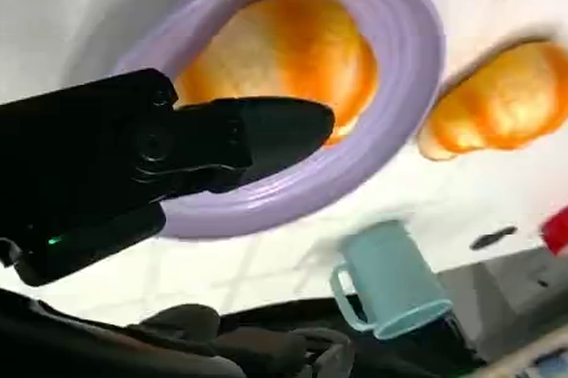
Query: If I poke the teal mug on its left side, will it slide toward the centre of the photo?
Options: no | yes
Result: no
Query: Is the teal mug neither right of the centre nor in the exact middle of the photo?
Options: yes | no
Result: no
